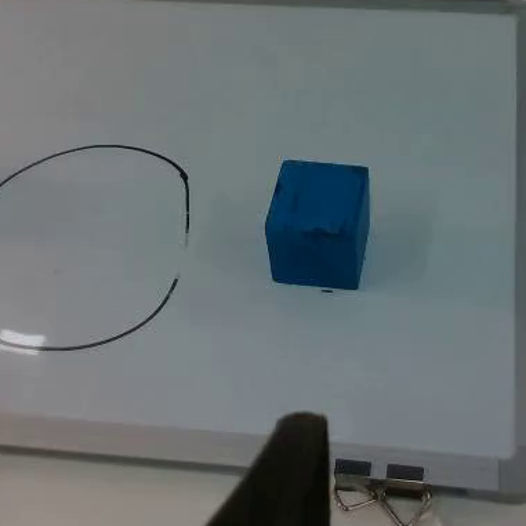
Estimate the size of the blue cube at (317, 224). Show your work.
Real size ≈ 6.6 cm
Edge pixels: (311, 285), (323, 164)
Size in pixels = √((323 − 311)² + (285 − 164)²) = 122 px
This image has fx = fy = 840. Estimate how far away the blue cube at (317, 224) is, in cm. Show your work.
Depth = focal length × real size ÷ size in pixels = 840 × 6.6 ÷ 122 = 45.4 cm
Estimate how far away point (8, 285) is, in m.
0.478
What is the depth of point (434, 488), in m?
0.392
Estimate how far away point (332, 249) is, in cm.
43.5
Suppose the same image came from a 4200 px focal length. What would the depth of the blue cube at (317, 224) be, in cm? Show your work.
Depth = focal length × real size ÷ size in pixels = 4200 × 6.6 ÷ 122 = 227.2 cm
